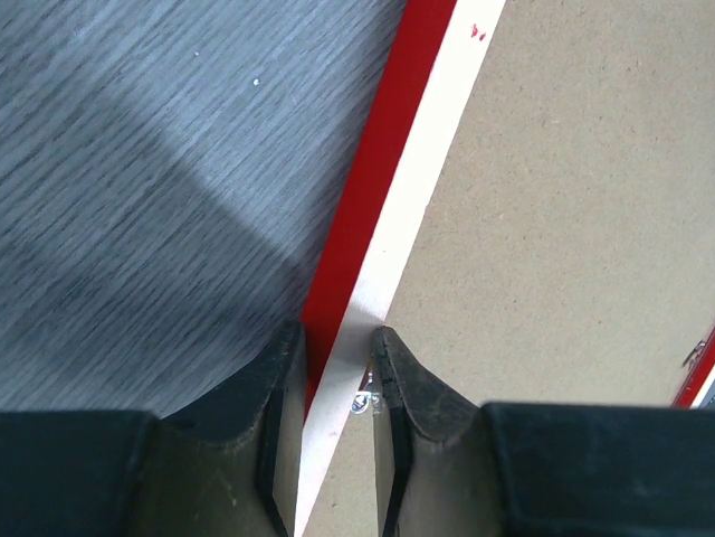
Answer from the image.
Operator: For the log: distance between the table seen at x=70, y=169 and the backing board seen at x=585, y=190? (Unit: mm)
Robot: About 181 millimeters.
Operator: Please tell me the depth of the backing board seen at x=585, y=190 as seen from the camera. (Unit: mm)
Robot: About 196 millimeters.
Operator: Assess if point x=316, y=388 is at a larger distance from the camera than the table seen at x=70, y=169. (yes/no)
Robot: Yes.
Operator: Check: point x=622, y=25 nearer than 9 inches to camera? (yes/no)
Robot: Yes.
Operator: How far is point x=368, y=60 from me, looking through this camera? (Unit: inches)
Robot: About 5.2 inches.
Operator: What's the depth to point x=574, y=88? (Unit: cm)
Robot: About 17.0 centimeters.
